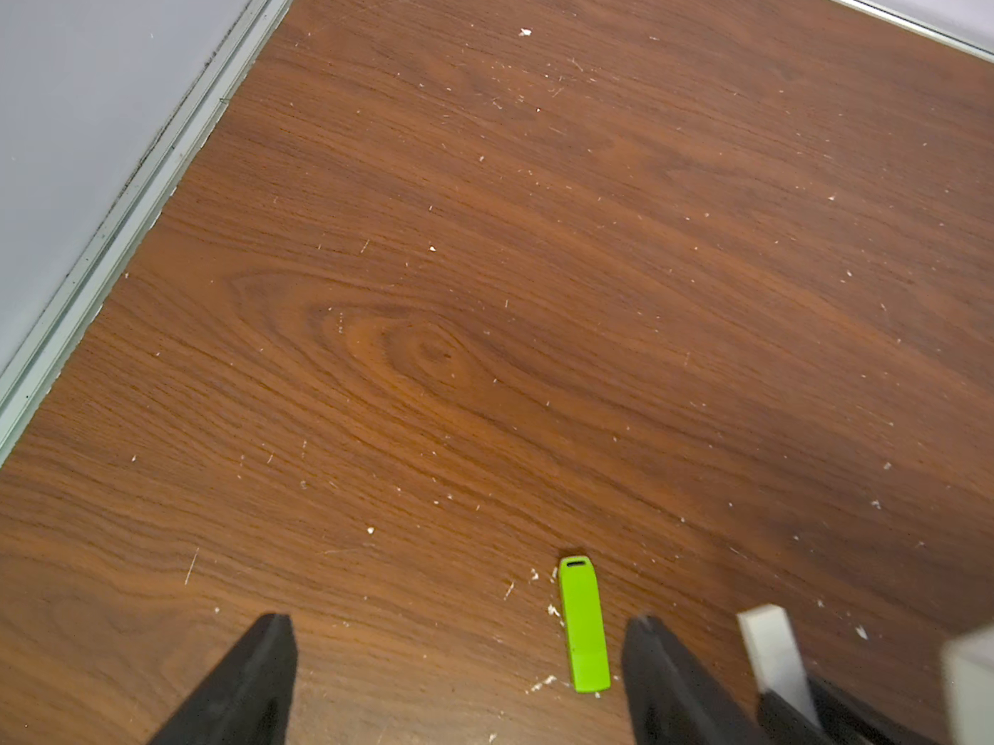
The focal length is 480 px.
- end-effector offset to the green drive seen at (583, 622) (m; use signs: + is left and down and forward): (-0.061, 0.138, 0.093)
